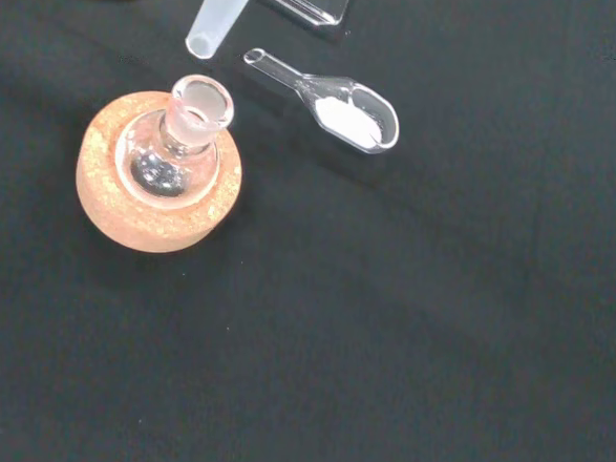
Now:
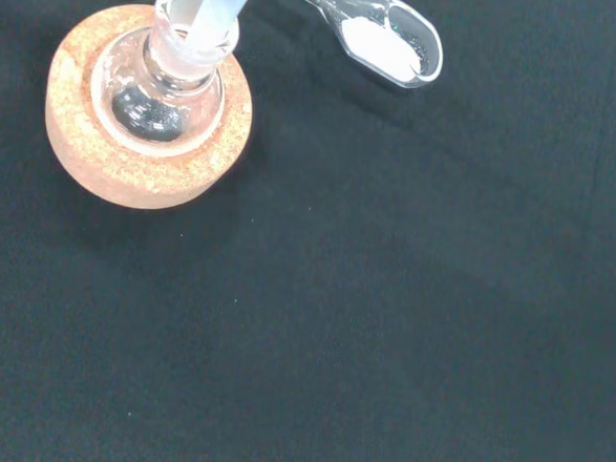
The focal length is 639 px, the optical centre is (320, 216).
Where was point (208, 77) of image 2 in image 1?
[208, 145]
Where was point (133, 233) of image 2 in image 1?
[144, 272]
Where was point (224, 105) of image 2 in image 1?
[219, 168]
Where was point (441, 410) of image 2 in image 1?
[403, 424]
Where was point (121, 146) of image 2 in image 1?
[137, 201]
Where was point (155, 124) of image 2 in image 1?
[165, 183]
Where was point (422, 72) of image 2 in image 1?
[382, 141]
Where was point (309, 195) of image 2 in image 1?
[289, 242]
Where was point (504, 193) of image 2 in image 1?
[455, 241]
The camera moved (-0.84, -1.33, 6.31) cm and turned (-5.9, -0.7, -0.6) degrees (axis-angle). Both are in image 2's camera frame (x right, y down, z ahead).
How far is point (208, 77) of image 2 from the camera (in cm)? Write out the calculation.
In image 1: (208, 145)
Lens distortion: small
Without the rotation = (208, 145) rotated by (5.9, 0.7, 0.6) degrees = (215, 76)
Parallax in x = 215 − 208 = 7 px, too small to triangulate
Depth ≈ 22.8 cm
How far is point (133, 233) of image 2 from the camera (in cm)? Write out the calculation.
In image 1: (144, 272)
Lens distortion: small
Without the rotation = (144, 272) rotated by (5.9, 0.7, 0.6) degrees = (153, 204)
Parallax in y = 204 − 233 = -29 px
Pixels from centre = 204 − 216 = -12 px
Depth = (focal length × move down − pixels from centre × move ahead) / parallax = (639 × (-1.33) − (-12) × 6.31) / (-29) = (-849.87 − (-75.72)) / (-29) = -774.15 / (-29) = 26.7 cm
